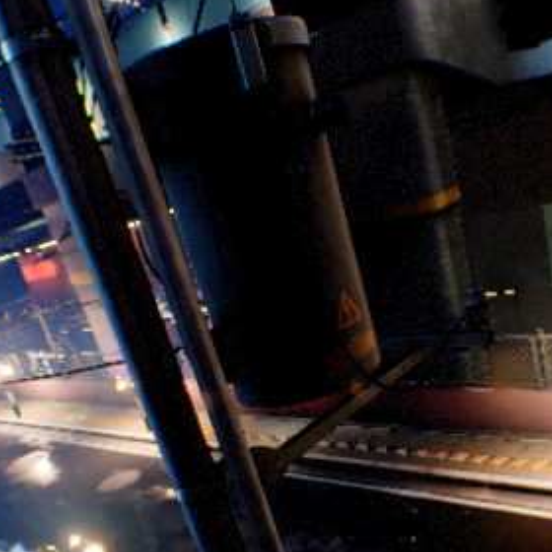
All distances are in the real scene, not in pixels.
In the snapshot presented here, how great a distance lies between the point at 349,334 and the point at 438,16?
44.3 feet

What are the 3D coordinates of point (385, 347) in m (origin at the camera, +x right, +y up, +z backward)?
(0.74, -0.51, -4.21)

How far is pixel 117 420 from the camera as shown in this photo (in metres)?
22.6

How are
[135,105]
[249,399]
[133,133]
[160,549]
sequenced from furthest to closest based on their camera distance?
[160,549], [249,399], [135,105], [133,133]

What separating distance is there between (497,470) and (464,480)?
684 millimetres

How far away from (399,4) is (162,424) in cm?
1354

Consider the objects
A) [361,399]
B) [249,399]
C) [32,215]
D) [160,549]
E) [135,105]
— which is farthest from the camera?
[32,215]

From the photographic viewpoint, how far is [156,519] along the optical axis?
47.7 ft

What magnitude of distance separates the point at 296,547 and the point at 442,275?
7.47 meters

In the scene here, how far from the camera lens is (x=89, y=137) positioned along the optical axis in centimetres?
247

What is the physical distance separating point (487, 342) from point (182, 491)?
6.92ft

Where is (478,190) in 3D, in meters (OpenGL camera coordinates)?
(7.55, 2.97, -24.35)

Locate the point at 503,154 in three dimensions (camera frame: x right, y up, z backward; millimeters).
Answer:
(8105, 4069, -23408)

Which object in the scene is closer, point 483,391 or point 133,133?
point 133,133

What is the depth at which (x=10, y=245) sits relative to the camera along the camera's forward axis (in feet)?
178

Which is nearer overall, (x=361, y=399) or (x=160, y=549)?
(x=361, y=399)

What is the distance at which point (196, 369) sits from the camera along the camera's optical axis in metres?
2.61

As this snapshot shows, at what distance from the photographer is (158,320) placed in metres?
2.59

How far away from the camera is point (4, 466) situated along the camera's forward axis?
21.9 metres

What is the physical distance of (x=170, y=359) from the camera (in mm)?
2596

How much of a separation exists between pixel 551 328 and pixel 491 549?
15.6 meters

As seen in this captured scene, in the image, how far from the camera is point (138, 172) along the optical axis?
98.0 inches
